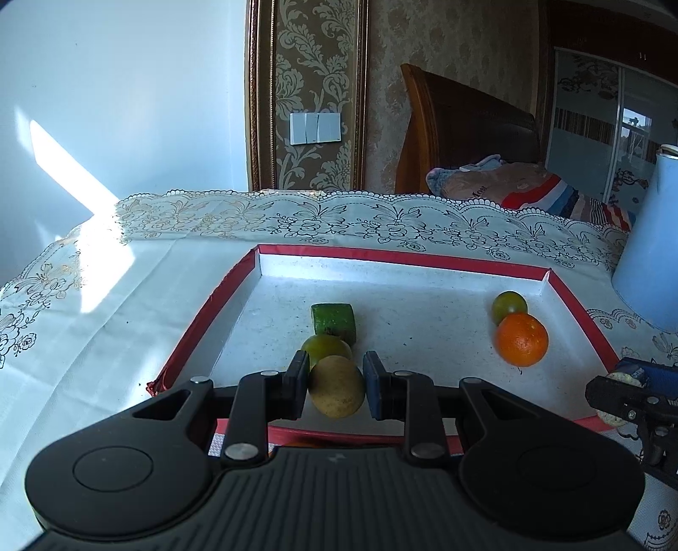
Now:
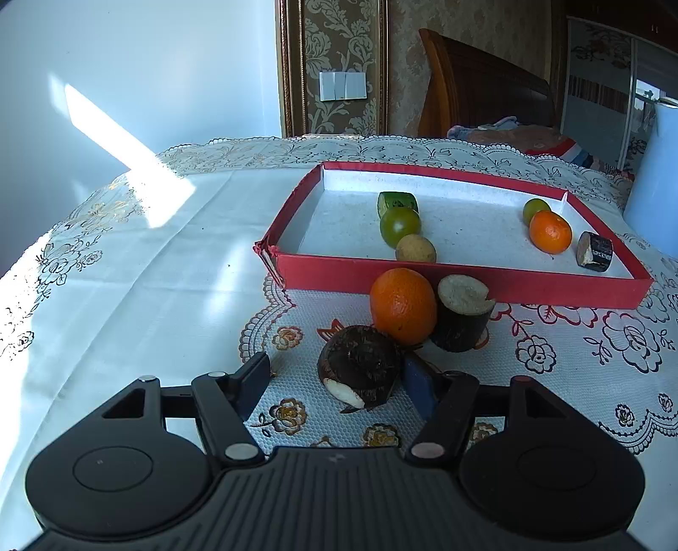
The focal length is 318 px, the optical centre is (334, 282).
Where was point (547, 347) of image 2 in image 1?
hidden
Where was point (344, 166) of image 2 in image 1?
[282, 250]
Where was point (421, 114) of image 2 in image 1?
[400, 155]
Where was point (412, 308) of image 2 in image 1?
hidden
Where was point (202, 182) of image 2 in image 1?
[142, 253]
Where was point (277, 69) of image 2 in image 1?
[244, 110]
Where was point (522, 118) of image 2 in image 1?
[506, 156]
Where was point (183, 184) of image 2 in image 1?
[124, 252]
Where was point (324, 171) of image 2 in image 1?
[261, 255]
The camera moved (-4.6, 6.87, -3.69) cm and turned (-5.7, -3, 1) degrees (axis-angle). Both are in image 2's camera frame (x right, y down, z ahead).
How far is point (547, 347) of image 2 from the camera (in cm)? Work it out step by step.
In image 1: hidden, so can't triangulate
Estimated depth ≈ 16.9 cm
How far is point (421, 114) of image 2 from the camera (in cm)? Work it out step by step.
In image 1: (400, 155)
Lens distortion: too large to triangulate
Estimated depth ≈ 110.6 cm
